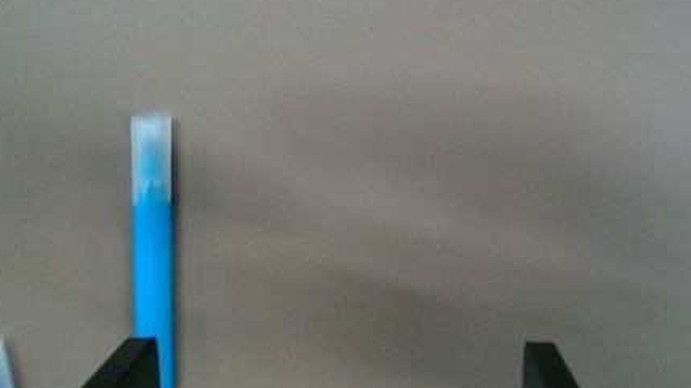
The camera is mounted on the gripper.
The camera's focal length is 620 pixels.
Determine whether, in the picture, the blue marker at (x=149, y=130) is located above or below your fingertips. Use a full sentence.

The blue marker at (x=149, y=130) appears above the fingertips in the picture.

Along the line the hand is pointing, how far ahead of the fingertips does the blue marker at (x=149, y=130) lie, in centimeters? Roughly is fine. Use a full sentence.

The axial distance from the jaws to the blue marker at (x=149, y=130) is 9 cm.

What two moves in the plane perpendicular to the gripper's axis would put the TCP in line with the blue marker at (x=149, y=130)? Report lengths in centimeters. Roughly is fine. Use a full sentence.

The sideways and vertical offset from the gripper's axis to the blue marker at (x=149, y=130) is 9 cm to the left and 5 cm up.

